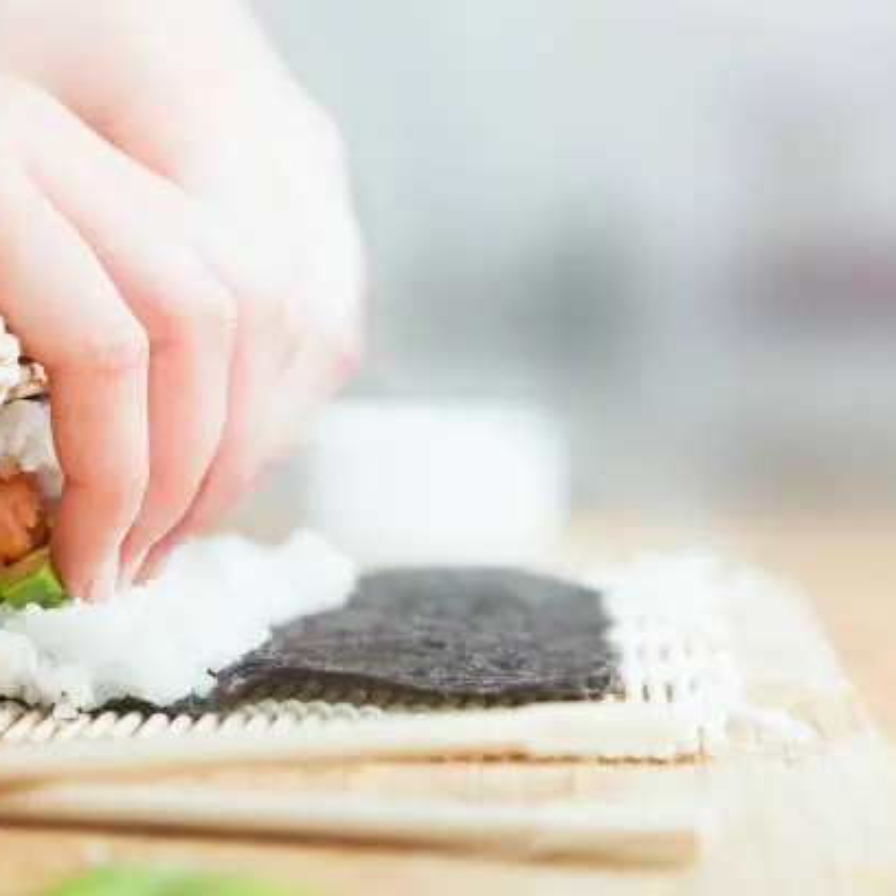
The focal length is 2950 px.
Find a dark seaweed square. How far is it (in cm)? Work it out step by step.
Position in the image: (442, 642)
Opposite edges: (183, 708), (609, 624)
Span in pixels = sqrt((609 - 183)^2 + (708 - 624)^2) = 434 px
True span ≈ 7.7 cm
Distance from the camera = focal length * true span / span in pixels = 2950 * 7.7 / 434 = 52.3 cm
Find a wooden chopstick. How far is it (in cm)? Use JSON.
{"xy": [341, 818], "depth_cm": 40.7}
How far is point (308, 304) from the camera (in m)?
0.608
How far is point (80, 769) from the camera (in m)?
0.419
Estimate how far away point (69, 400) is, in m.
0.494
